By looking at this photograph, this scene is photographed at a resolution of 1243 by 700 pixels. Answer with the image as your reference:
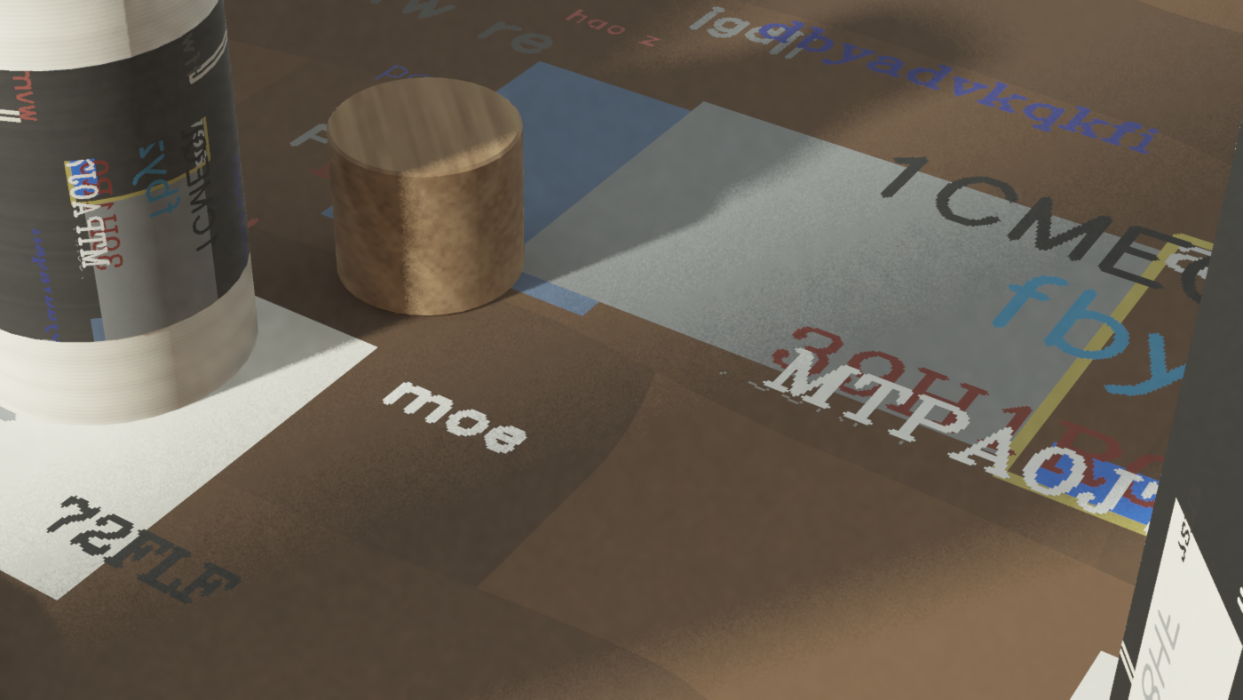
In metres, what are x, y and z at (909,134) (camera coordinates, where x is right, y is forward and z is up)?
(0.052, 0.368, 0.039)

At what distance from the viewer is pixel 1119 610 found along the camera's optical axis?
269 millimetres

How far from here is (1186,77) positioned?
388mm

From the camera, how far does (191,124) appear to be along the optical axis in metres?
0.278

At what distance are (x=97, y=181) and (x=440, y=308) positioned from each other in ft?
0.211

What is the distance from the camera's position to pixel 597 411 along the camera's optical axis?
30.1 centimetres

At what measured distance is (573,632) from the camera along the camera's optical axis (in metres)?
0.263

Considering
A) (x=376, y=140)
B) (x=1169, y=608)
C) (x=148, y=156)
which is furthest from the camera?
(x=376, y=140)

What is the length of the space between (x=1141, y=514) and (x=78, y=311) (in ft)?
0.498

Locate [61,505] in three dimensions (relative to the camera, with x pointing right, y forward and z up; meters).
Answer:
(-0.078, 0.282, -0.022)

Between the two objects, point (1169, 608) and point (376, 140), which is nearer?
point (1169, 608)

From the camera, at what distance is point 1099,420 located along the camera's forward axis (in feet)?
0.989

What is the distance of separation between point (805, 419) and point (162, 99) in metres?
0.103

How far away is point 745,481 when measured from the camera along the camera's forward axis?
289 millimetres

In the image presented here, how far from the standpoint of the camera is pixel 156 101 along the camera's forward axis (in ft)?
0.889

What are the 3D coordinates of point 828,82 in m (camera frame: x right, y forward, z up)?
(0.039, 0.384, 0.051)

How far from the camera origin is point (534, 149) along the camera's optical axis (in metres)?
0.362

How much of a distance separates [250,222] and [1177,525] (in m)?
0.216

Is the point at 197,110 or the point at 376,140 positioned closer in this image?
the point at 197,110

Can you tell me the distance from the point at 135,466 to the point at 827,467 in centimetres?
9.9

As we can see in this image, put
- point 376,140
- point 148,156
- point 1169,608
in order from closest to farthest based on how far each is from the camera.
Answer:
point 1169,608 < point 148,156 < point 376,140

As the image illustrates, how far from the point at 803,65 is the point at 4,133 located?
0.170 m

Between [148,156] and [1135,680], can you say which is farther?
[148,156]
